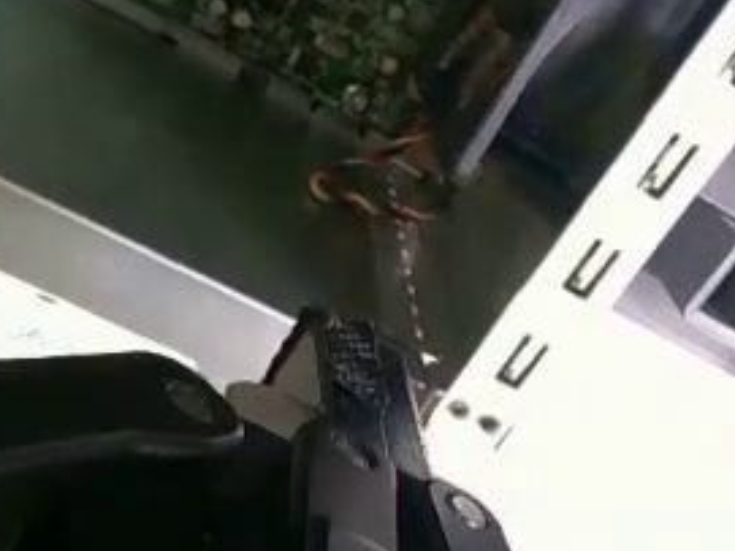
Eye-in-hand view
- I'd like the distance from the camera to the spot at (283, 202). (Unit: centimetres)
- ~27.6 cm
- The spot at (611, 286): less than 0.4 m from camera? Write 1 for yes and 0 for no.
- 1
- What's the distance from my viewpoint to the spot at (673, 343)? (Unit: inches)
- ~15.9 in
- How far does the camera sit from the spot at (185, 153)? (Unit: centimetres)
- ~27.1 cm
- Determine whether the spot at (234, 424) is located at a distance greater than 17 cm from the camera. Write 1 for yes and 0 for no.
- 0
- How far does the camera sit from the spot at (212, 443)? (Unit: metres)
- ~0.107 m
